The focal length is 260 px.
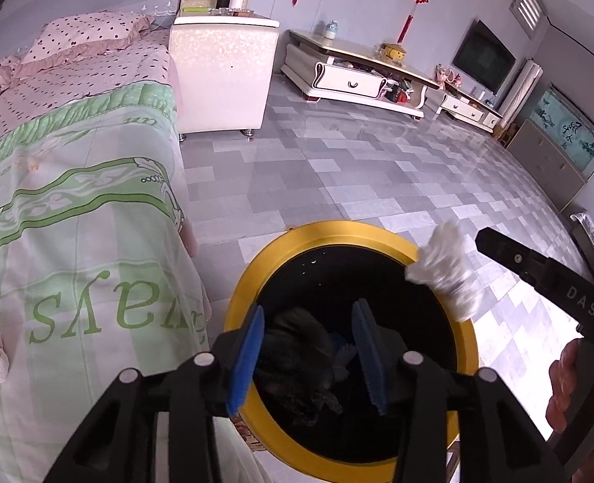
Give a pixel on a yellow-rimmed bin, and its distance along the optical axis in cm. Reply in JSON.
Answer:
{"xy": [290, 245], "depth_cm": 25.7}

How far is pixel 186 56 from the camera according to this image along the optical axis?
775 mm

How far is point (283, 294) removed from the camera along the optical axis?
293mm

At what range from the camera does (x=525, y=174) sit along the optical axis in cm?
283.7

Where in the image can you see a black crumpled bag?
(294, 362)

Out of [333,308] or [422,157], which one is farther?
[422,157]

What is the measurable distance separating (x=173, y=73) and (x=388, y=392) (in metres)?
1.050

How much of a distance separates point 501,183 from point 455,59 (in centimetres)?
179.3

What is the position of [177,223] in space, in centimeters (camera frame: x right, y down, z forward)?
(-19.6, -2.9, 39.5)

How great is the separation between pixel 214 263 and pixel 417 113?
2304mm

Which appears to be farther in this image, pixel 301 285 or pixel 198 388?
pixel 301 285

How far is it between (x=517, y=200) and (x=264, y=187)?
2554mm

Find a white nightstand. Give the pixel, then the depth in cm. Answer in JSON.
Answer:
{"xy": [223, 76], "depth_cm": 90.8}

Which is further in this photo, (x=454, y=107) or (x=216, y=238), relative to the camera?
(x=454, y=107)

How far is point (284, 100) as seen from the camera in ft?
5.383

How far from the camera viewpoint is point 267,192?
101.6 cm

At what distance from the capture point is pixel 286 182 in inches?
42.52

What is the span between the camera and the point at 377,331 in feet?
0.305

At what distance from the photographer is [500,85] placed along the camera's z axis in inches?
107.97

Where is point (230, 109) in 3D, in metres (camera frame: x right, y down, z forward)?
(-0.309, -0.605, 1.064)
